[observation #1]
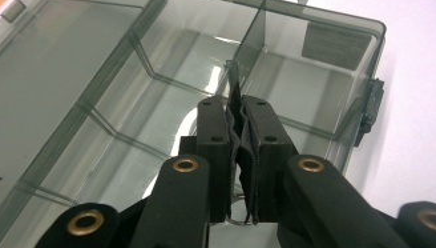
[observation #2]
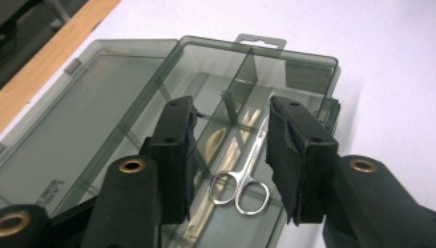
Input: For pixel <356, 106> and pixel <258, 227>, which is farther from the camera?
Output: pixel <356, 106>
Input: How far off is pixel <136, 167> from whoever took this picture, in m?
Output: approximately 0.08 meters
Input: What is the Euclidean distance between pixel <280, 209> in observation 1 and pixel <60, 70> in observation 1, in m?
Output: approximately 0.19 meters
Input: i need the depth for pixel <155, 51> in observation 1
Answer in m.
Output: approximately 0.20 meters
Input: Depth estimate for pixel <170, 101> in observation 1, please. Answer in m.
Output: approximately 0.19 meters
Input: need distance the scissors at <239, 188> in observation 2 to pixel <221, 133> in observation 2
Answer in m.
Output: approximately 0.04 meters
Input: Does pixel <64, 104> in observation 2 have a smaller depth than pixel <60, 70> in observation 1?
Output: no
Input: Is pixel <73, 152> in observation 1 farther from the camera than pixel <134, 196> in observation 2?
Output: yes
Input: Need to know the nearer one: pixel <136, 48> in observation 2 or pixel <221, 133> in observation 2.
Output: pixel <221, 133> in observation 2
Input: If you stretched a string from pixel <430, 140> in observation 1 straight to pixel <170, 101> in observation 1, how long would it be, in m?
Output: approximately 0.15 meters
